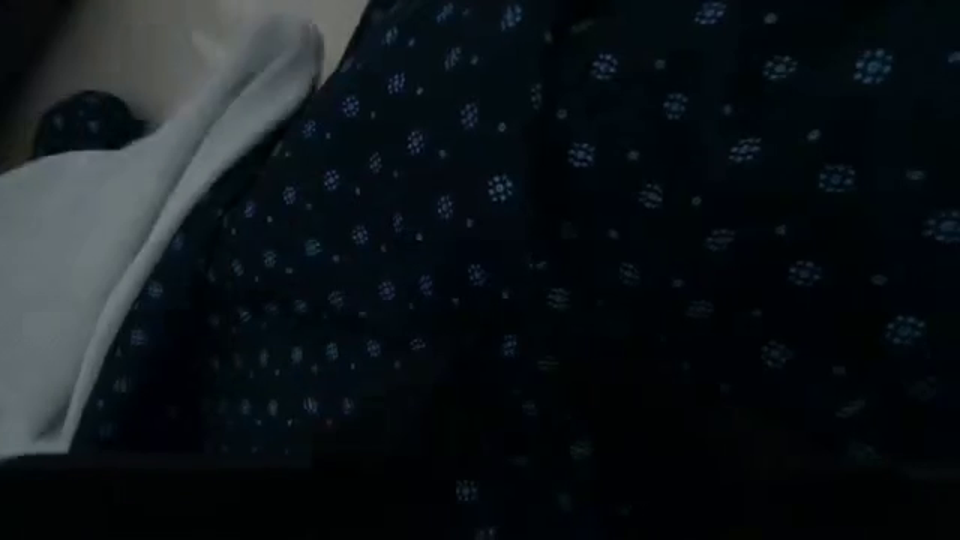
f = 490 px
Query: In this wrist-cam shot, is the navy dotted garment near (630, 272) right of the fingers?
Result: Yes
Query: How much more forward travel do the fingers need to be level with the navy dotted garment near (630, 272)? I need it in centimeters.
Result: 1.5 cm
